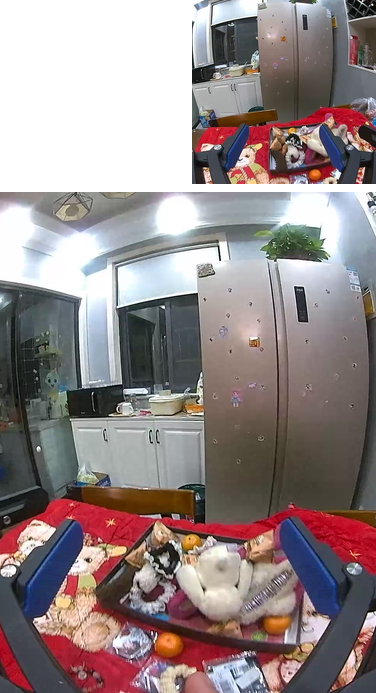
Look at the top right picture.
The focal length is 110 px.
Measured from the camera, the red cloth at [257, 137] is 45.6 cm away.
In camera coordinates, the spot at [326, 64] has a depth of 126.3 cm.
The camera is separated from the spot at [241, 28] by 171.1 cm.
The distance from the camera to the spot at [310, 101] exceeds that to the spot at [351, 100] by 33.6 cm.
